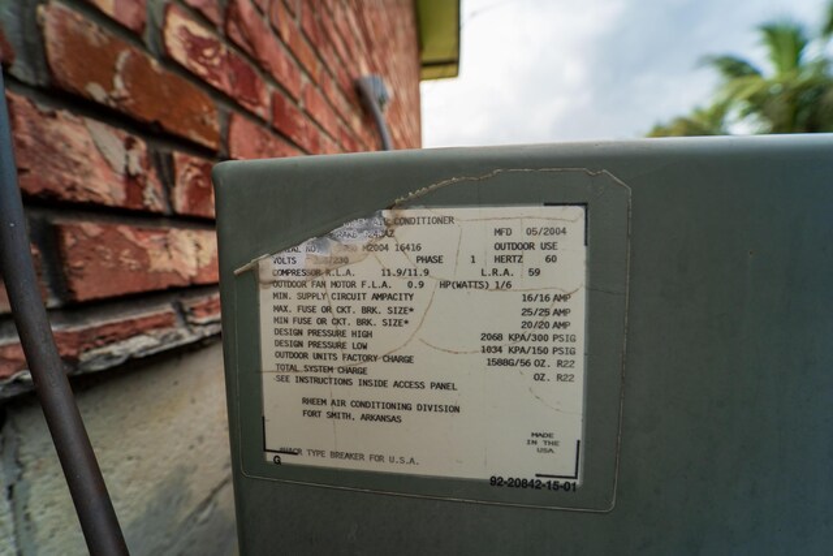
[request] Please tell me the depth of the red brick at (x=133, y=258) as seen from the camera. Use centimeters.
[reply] The camera is separated from the red brick at (x=133, y=258) by 38.9 cm.
